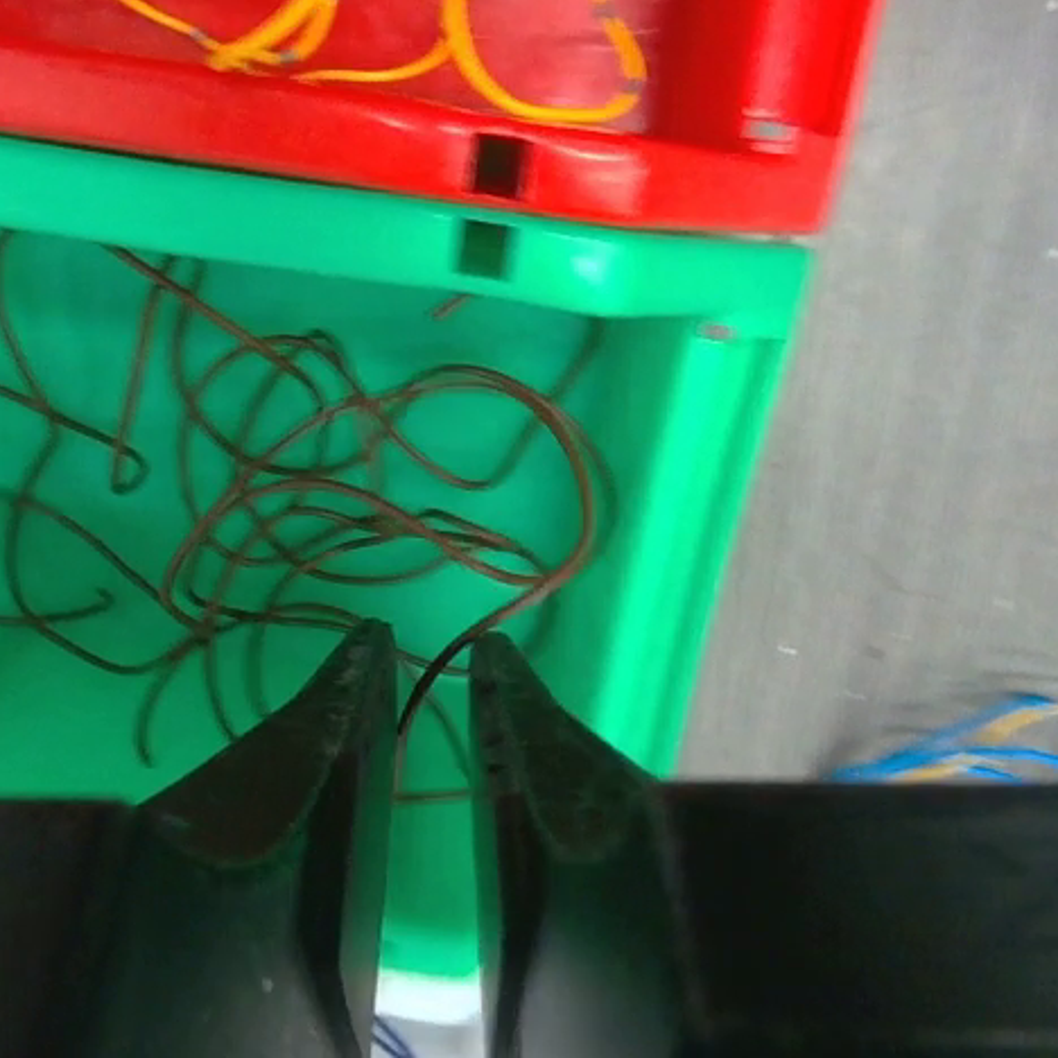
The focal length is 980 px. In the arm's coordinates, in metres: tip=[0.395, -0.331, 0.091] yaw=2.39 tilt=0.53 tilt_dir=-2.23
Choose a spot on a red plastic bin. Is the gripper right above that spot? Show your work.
Red plastic bin: pixel (14, 53)
Going straight down, the gripper lands at: (445, 504)
Gap right in the image ≈ -0.045 m
Gap up in the image ≈ 0.081 m
Image right, in the arm's axes = (cos(yaw), sin(yaw)) = (cos(2.39), sin(2.39)) = (-0.731, 0.683)
Image up, in the arm's axes = (-sin(yaw), cos(yaw)) = (-0.683, -0.731)
Move = gap right × image right + gap up × image up = -0.045 × (-0.731, 0.683) + 0.081 × (-0.683, -0.731) = (-0.022, -0.090) m
New position = tip + move = (0.395, -0.331) + (-0.022, -0.090) = (0.373, -0.421) m
Length of the move = √((-0.022)² + (-0.090)²) = 0.093 m
Lined up (within 0.02 m)? 0.093 ≥ 0.02, so no
